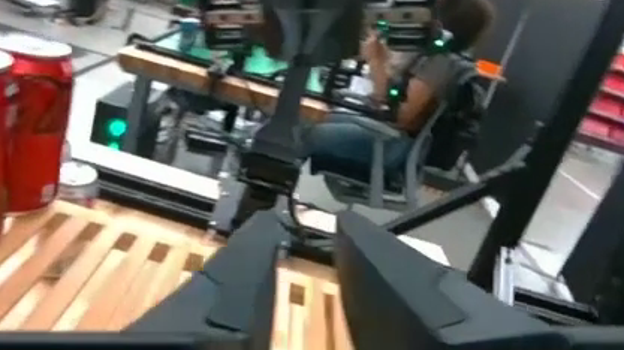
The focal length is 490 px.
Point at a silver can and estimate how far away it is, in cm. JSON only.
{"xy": [78, 174], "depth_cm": 54.9}
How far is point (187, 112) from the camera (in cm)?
291.8
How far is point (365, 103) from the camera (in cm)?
207.4
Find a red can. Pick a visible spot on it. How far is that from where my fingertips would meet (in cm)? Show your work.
Where the fingertips would meet: pixel (311, 233), depth ≈ 11.0 cm
Red can: pixel (42, 71), depth ≈ 32.0 cm
Forward = object depth - fingertip depth = 32.0 - 11.0 = 21.0 cm
Right of the fingertips ≈ -15.8 cm
Down from the fingertips ≈ -7.1 cm
Total distance = √(forward² + right² + down²) = √(21.0² + (-15.8)² + (-7.1)²) = 27.2 cm
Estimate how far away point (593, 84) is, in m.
0.64
